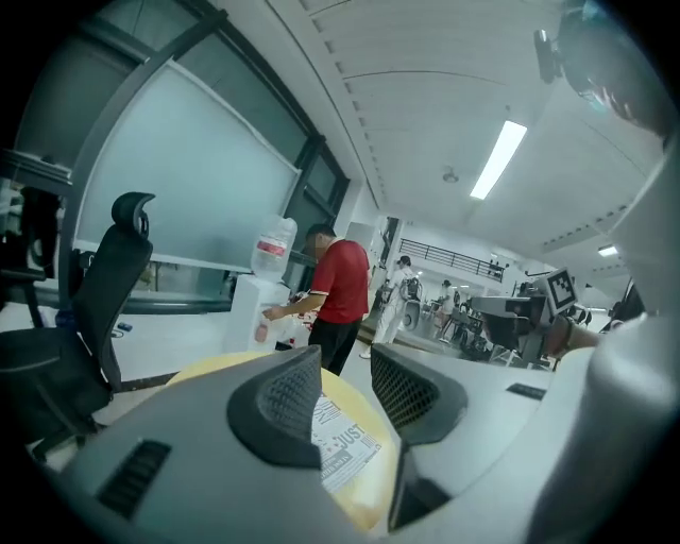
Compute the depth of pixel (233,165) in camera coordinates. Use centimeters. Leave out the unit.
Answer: 102.2
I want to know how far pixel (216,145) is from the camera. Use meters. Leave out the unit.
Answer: 0.833
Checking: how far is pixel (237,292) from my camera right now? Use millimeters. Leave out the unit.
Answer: 1026
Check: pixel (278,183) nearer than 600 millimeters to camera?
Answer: Nope
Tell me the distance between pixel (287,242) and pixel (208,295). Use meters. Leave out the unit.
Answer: 0.993
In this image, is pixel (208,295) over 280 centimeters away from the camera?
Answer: Nope
